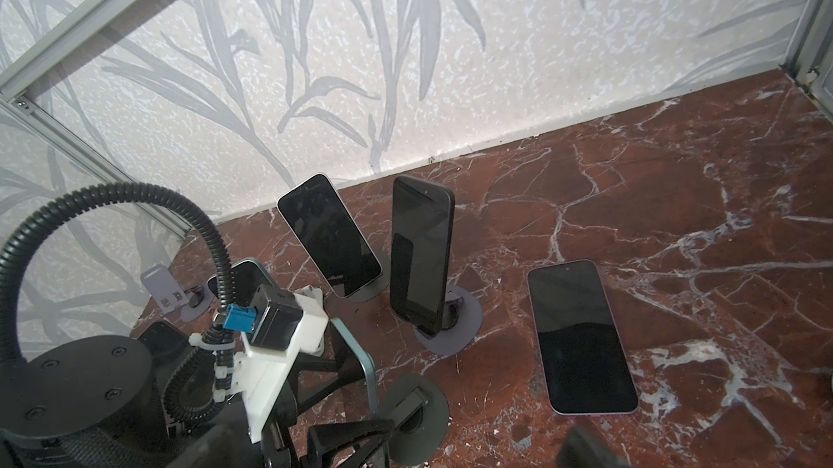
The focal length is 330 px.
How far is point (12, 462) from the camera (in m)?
0.154
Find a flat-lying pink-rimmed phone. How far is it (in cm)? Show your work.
Position in the image: (580, 334)
Opposite edges: (567, 262), (596, 414)
Span in the image = √((596 - 567)² + (414 - 262)²) = 155 px
Real span ≈ 14.4 cm
Depth = focal length × real span / span in the image = 330 × 14.4 / 155 = 30.7 cm
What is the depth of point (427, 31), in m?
0.466
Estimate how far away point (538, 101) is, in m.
0.516
